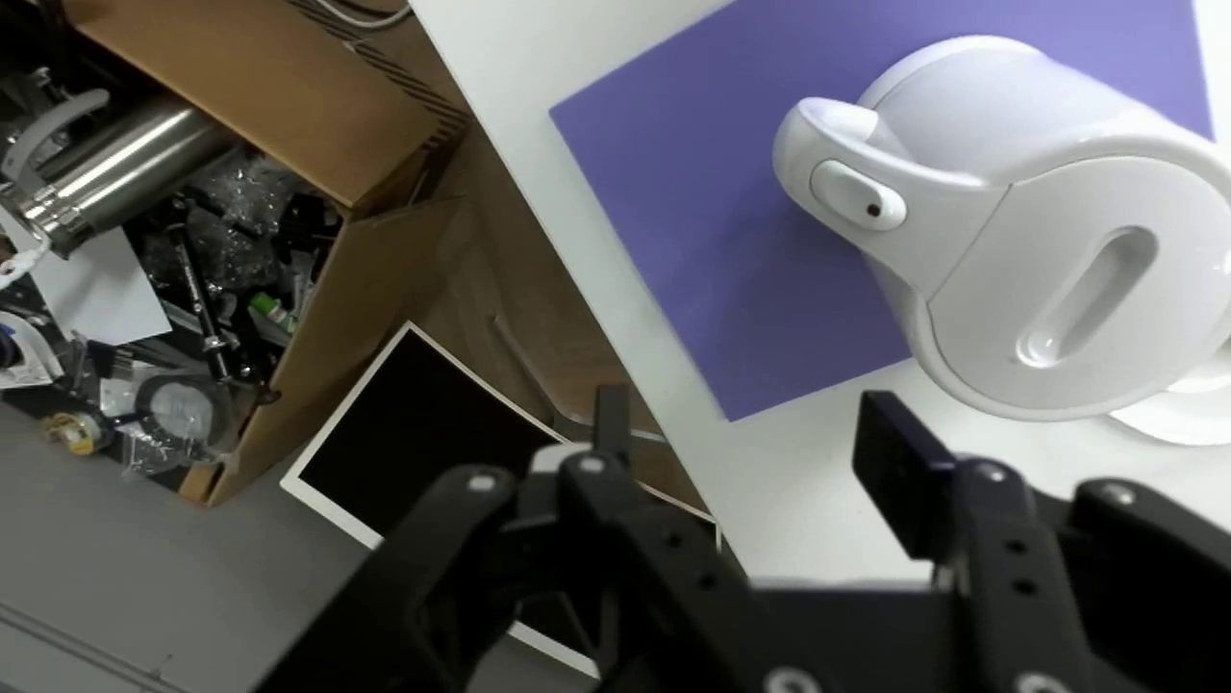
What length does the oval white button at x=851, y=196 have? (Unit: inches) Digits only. 1.5
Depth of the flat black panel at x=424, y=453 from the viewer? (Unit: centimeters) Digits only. 111.5
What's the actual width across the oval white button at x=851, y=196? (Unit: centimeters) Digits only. 1.7
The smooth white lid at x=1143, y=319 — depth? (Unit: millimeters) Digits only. 264
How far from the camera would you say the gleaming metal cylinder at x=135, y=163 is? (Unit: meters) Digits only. 0.749
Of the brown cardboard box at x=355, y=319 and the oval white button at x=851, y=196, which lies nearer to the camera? oval white button
